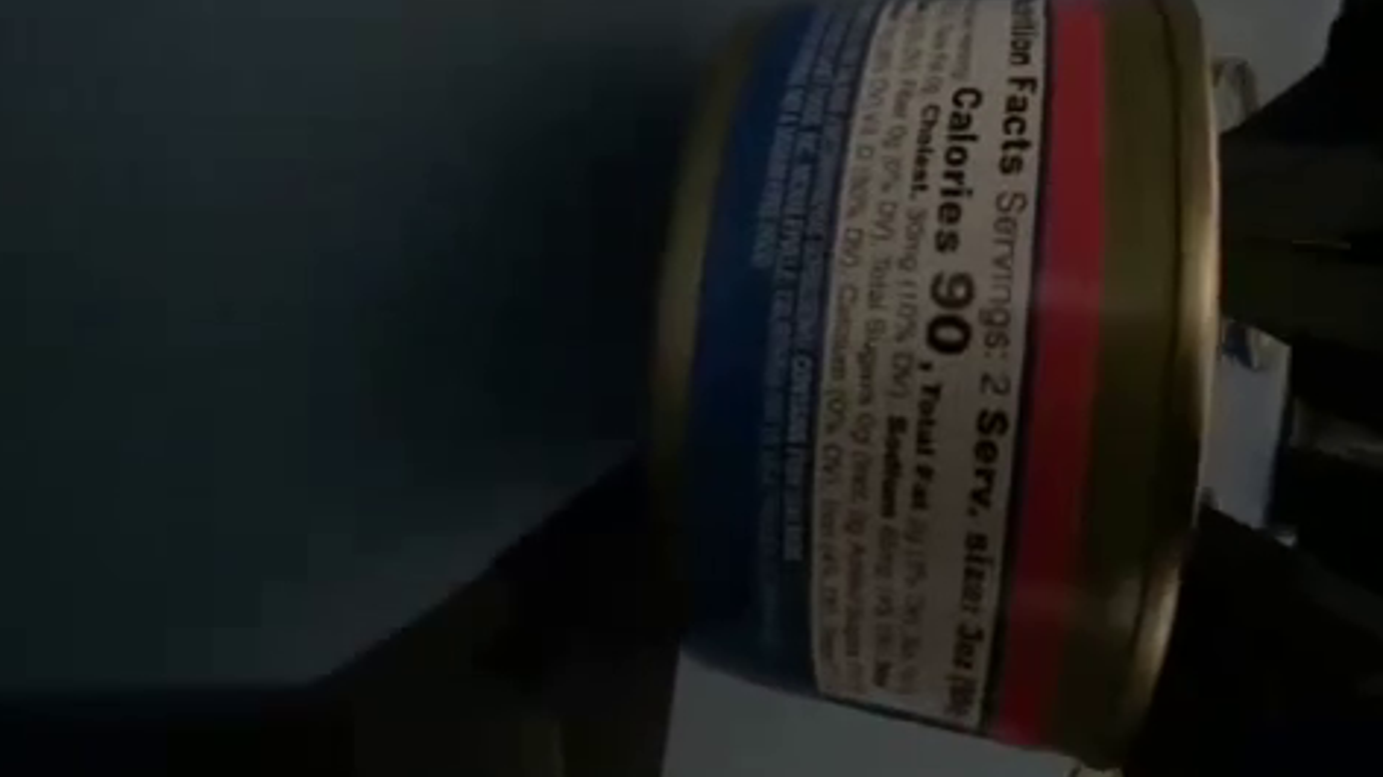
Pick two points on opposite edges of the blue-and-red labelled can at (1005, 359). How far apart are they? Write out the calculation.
Physical span ~ 4.4 cm
Endpoints: (661, 317), (1208, 384)
Apparent span = sqrt((1208 - 661)**2 + (384 - 317)**2) = 551 px
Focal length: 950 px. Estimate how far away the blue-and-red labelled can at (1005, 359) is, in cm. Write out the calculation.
Distance from the camera = focal length * physical span / apparent span = 950 * 4.4 / 551 = 7.6 cm
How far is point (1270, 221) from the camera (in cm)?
12.3
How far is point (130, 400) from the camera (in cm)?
8.3
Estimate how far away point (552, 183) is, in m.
0.12
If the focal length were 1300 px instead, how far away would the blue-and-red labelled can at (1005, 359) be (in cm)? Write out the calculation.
Distance from the camera = focal length * physical span / apparent span = 1300 * 4.4 / 551 = 10.4 cm
